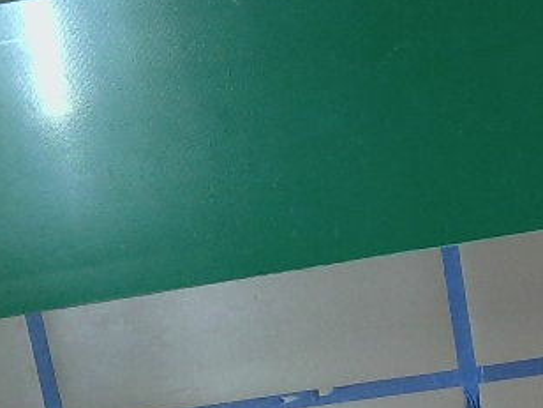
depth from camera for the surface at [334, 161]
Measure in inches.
~15.3 inches

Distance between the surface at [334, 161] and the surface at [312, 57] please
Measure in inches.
~2.0 inches

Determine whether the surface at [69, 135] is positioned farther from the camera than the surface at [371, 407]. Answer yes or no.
No

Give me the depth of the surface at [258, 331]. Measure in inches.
~19.0 inches

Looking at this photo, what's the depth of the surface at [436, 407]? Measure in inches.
~18.6 inches

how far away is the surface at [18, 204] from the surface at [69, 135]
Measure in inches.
~1.7 inches

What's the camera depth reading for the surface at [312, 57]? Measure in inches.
~15.1 inches

